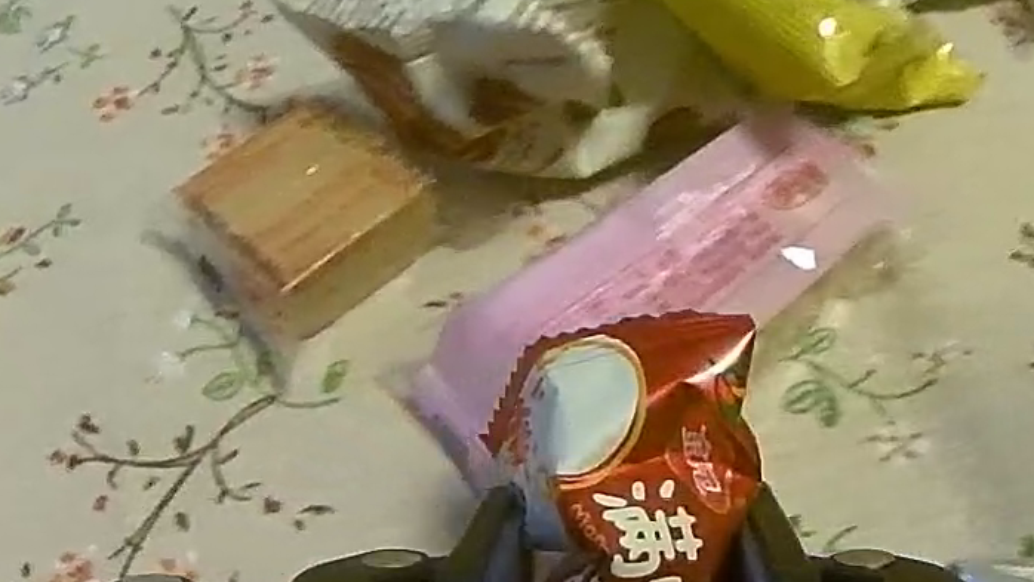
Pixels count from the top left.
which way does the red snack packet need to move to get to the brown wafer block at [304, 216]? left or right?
Left

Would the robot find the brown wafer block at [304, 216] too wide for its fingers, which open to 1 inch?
Yes

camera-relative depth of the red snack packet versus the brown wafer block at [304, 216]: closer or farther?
Closer

